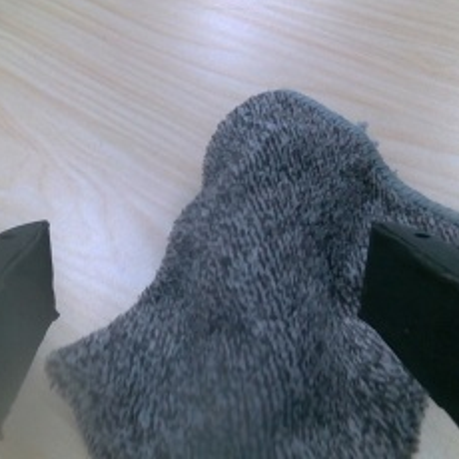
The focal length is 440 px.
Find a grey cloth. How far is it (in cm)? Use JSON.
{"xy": [240, 368], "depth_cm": 11.4}
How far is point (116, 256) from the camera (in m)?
0.18
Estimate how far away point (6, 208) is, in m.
0.20
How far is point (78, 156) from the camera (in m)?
0.21
